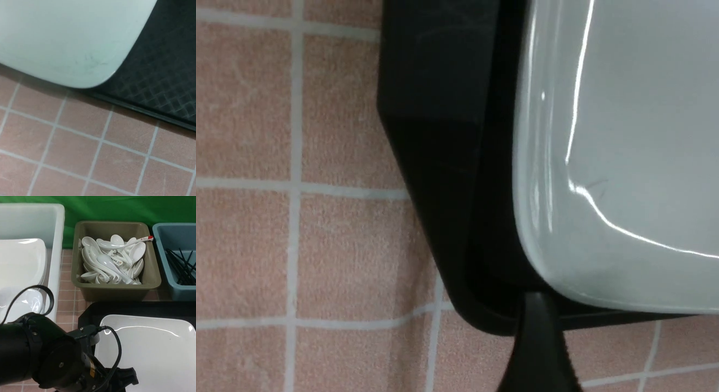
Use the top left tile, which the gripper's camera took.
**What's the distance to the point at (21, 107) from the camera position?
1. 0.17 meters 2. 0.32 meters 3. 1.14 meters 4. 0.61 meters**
2

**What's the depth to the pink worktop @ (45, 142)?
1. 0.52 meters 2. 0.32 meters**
2

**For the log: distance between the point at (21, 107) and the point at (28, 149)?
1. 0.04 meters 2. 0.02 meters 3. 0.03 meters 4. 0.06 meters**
1

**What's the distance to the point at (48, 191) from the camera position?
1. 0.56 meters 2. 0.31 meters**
2

